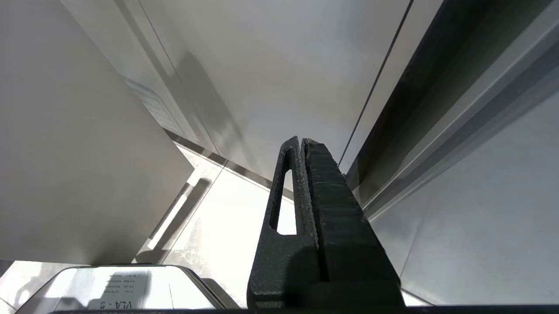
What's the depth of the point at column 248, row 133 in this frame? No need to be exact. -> 58 centimetres
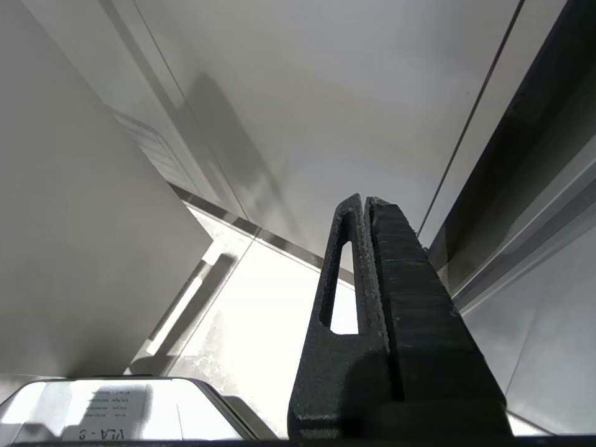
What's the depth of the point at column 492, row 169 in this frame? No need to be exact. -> 34 centimetres
